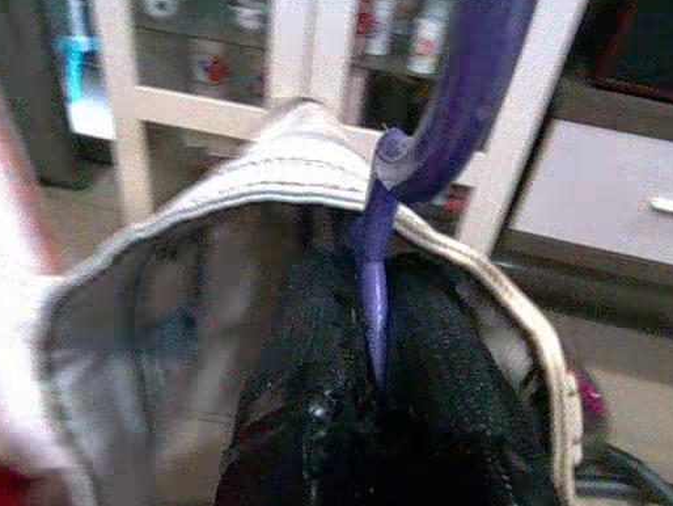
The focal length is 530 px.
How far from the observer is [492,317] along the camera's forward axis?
0.09m

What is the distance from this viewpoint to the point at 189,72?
2.847 feet

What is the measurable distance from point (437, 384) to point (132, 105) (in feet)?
3.00

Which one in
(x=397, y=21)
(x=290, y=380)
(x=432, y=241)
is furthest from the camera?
(x=397, y=21)

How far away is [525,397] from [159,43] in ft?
2.93

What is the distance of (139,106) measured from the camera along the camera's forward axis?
0.87 m

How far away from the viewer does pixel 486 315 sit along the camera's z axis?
0.301 feet

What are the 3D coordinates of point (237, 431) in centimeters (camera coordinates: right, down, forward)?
(-1.1, 2.0, 6.0)

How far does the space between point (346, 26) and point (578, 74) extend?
1.088ft

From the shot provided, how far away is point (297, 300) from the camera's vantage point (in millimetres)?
73

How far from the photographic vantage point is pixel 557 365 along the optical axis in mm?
86

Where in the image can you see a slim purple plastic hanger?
[454, 75]

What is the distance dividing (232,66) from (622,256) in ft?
2.23

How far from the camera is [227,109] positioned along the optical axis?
0.84 m

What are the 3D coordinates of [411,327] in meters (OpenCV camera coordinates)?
(0.010, 0.009, 0.068)

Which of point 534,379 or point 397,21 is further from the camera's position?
point 397,21

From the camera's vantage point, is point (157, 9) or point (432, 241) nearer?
point (432, 241)

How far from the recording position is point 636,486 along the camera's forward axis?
87.3 cm
